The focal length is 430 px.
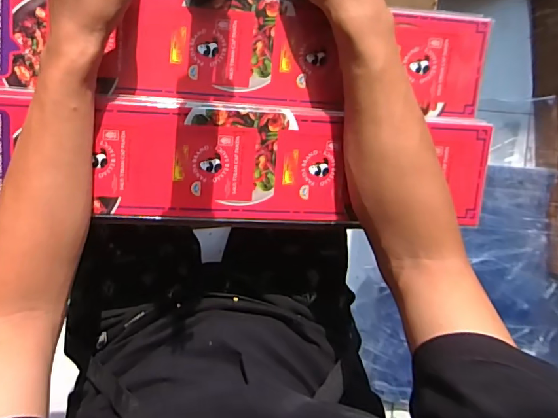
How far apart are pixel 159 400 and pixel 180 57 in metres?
0.354

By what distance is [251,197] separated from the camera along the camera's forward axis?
436mm

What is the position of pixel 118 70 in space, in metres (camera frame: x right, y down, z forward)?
(-0.156, -0.134, 0.387)

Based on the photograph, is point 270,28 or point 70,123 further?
point 270,28

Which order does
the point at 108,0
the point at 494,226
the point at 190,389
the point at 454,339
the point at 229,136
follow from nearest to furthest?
the point at 108,0
the point at 454,339
the point at 229,136
the point at 190,389
the point at 494,226

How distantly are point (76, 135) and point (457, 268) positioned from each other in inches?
13.44

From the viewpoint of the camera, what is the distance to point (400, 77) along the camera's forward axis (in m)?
0.396

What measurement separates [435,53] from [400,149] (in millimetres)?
141

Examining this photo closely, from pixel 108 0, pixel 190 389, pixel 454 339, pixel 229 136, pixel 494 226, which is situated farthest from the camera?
pixel 494 226

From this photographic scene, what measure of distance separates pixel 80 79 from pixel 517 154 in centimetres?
134.9

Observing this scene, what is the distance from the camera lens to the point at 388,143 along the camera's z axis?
1.316ft

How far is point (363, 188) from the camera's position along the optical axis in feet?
1.395

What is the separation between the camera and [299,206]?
17.91 inches

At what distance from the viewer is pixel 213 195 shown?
42.5 cm

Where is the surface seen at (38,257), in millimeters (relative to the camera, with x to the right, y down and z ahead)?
(-194, 39, 326)

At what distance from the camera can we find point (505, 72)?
1.353 metres

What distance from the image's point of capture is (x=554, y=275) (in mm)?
1427

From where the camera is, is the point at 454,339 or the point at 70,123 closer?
the point at 70,123

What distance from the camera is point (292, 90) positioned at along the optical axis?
43.9 cm

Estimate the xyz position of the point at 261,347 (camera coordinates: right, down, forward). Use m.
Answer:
(-0.024, 0.149, 0.501)

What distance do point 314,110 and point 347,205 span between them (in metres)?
0.103

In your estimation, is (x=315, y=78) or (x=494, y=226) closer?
(x=315, y=78)

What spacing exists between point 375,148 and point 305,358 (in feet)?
0.847
